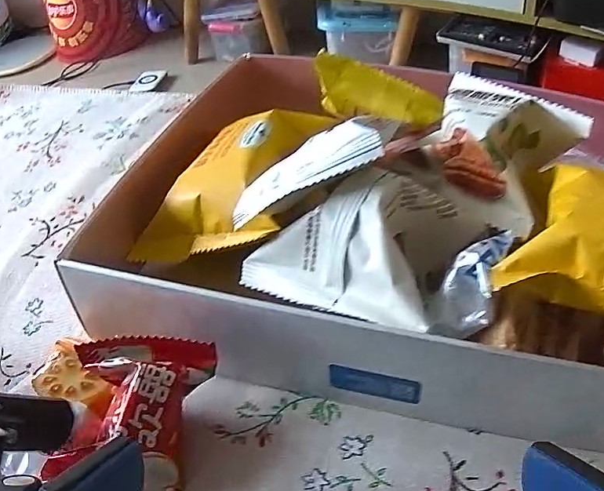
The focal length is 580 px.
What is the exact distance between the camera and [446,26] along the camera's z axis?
3.268 ft

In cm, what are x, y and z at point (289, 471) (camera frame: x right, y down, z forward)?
(-0.5, 7.7, 19.0)

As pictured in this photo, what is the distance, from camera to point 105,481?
102mm

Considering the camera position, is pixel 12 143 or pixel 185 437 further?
pixel 12 143

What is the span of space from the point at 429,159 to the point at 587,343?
0.098 meters

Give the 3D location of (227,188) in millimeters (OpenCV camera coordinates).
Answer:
(-31, -24, 242)

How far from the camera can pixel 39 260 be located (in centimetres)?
29.1

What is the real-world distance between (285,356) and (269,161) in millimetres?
96

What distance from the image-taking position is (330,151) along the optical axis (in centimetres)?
20.9

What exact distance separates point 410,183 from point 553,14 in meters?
0.854

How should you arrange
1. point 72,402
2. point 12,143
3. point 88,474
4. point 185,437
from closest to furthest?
1. point 88,474
2. point 72,402
3. point 185,437
4. point 12,143

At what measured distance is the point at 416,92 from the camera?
258mm

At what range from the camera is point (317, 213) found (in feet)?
0.696

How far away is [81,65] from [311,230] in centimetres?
129.9

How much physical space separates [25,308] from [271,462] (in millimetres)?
153

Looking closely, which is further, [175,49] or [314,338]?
[175,49]

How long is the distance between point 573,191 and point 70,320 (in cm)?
22.2

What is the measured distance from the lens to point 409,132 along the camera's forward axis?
0.846 feet

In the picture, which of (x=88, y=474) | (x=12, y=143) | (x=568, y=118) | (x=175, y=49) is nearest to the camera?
(x=88, y=474)

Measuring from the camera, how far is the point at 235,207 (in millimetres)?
227

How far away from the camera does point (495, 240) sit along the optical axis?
20.1 cm

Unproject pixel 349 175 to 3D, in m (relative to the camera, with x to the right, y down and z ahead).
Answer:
(0.017, -0.026, 0.214)

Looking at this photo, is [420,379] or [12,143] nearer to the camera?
[420,379]
